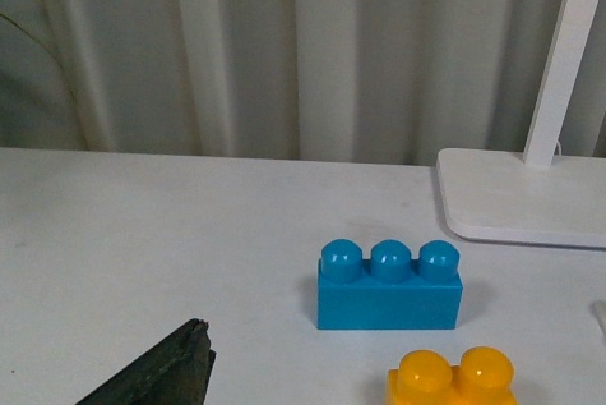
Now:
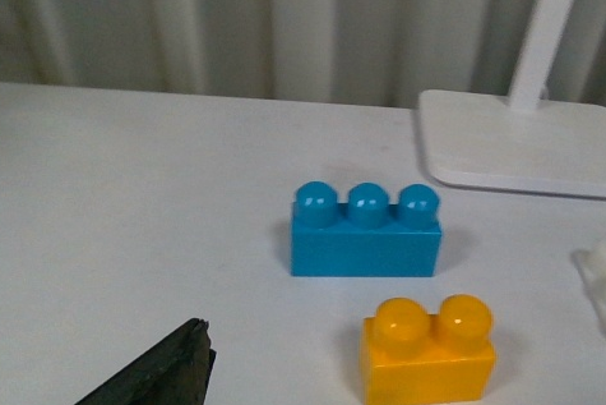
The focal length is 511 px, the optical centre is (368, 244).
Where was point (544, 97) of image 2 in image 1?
[558, 153]
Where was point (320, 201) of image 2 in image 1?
[345, 257]
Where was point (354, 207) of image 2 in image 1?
[377, 263]
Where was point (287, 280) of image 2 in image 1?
[314, 333]
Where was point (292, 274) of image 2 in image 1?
[319, 327]
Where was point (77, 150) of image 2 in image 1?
[117, 211]
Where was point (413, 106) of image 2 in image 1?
[432, 164]
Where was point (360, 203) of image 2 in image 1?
[383, 259]
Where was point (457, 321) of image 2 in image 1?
[478, 372]
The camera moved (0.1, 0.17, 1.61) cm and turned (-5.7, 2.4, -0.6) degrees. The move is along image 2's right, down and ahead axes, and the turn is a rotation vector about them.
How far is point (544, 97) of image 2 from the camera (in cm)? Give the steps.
In image 1: (558, 153)
Lens distortion: small
Corrected for the turn = (558, 153) rotated by (5.7, -2.4, 0.6) degrees = (539, 103)
Disparity in y = 103 − 97 = 6 px, too small to triangulate
Depth ≈ 57.6 cm
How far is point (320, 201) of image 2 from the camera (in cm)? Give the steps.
In image 1: (345, 257)
Lens distortion: small
Corrected for the turn = (345, 257) rotated by (5.7, -2.4, 0.6) degrees = (324, 206)
Disparity in y = 206 − 201 = 5 px, too small to triangulate
Depth ≈ 30.9 cm
